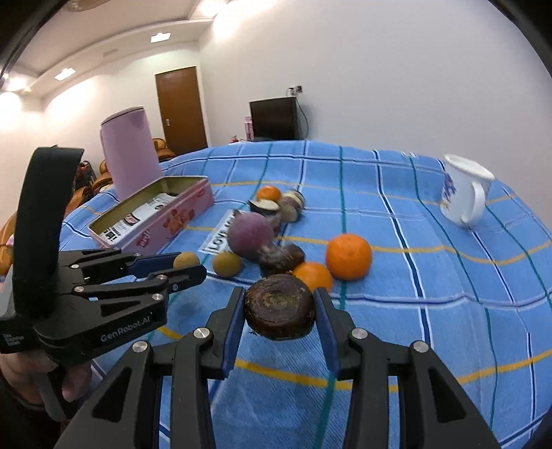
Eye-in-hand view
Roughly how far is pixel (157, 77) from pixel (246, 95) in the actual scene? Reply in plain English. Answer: Straight-line distance, pixel (157, 77) to pixel (246, 95): 2425 mm.
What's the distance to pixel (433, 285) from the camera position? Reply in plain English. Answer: Pixel (433, 285) lies at roughly 168 mm from the camera.
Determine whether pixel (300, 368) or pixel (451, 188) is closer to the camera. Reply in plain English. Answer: In the depth comparison of pixel (300, 368) and pixel (451, 188), the closer one is pixel (300, 368).
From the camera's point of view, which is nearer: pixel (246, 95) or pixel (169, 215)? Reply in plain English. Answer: Between pixel (246, 95) and pixel (169, 215), the one closer to the camera is pixel (169, 215).
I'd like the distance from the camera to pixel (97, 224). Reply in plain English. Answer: Measured from the camera, pixel (97, 224) is 271 mm away.
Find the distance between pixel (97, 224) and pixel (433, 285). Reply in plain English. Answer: Measured point to point, pixel (97, 224) and pixel (433, 285) are 493 mm apart.
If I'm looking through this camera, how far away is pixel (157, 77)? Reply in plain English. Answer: Looking through the camera, pixel (157, 77) is about 2730 mm away.
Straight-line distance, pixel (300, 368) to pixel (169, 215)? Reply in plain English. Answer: As the crow flies, pixel (300, 368) to pixel (169, 215) is 253 mm.
